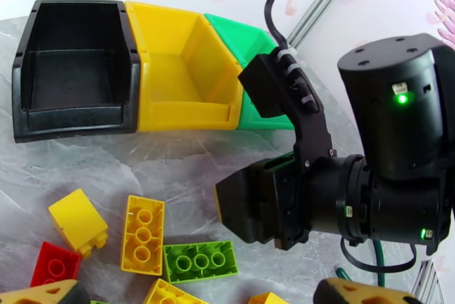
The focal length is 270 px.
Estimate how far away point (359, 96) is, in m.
0.111
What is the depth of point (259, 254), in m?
0.263
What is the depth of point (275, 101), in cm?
18.4
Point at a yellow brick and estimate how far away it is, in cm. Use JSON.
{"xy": [142, 234], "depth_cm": 21.0}
